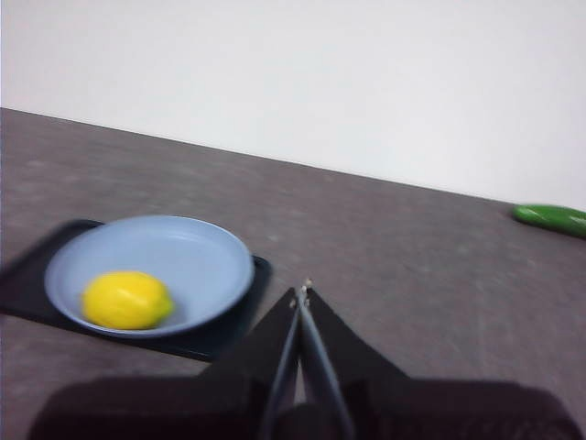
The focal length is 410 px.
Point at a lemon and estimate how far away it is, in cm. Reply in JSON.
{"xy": [124, 299], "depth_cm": 35.2}
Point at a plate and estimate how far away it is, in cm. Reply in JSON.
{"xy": [197, 258], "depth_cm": 48.5}
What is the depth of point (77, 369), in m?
0.354
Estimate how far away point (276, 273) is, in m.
0.502
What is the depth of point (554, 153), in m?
0.725
